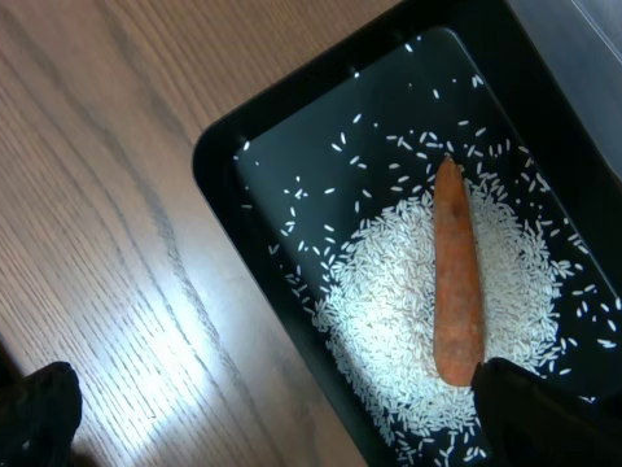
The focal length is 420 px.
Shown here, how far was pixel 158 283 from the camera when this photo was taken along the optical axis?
0.27 meters

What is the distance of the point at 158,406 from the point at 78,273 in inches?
4.12

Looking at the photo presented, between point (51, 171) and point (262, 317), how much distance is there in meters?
0.17

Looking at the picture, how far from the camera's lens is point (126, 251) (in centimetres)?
26.8

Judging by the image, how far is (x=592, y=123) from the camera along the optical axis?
0.26m

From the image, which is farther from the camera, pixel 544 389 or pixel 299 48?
pixel 299 48

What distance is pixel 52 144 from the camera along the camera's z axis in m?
0.26

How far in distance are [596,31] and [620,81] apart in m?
0.03

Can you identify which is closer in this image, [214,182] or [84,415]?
[214,182]

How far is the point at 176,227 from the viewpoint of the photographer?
267 mm

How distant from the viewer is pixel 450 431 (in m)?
0.27

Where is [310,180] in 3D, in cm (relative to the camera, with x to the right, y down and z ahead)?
(-0.1, -3.2, 26.1)

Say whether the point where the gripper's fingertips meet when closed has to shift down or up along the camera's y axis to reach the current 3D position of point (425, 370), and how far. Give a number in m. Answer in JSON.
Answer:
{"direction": "down", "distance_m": 0.050}

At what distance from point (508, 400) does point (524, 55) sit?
0.662 feet

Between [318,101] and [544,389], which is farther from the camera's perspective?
[318,101]

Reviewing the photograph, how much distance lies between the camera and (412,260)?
0.26 meters

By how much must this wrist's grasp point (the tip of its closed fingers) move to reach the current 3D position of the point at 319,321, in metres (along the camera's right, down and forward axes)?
(0.014, 0.021, 0.171)

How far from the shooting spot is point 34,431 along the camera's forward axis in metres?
0.08

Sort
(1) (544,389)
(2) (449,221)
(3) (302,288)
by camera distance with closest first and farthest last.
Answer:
1. (1) (544,389)
2. (2) (449,221)
3. (3) (302,288)

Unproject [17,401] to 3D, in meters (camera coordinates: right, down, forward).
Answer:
(-0.054, 0.031, 0.072)

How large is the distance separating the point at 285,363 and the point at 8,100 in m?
0.25

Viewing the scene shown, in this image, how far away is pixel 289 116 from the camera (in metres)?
0.26

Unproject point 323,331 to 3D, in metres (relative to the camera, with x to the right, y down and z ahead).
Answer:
(0.007, 0.061, 0.266)

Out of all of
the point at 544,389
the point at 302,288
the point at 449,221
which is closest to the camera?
the point at 544,389

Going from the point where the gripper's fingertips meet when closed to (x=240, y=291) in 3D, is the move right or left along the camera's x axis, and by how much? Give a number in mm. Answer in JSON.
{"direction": "left", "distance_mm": 37}

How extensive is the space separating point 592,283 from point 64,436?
0.28 metres

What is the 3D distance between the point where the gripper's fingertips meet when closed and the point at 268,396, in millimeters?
193
